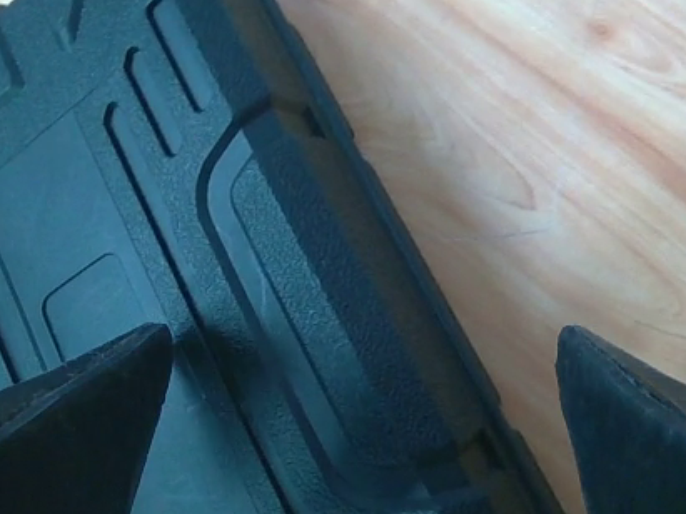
What distance separates the point at 431,20 from the camera? In millimeters, please.
About 202 millimetres
What distance separates the point at 2,69 from the camera? In millimeters, please.
About 180 millimetres
What distance separates the point at 142,166 from the camera? In millimeters, please.
About 161 millimetres
What distance separates the point at 42,44 from the camera? In millimeters, please.
About 175 millimetres
What distance separates the point at 421,221 from the camera? In millimeters, please.
About 202 millimetres
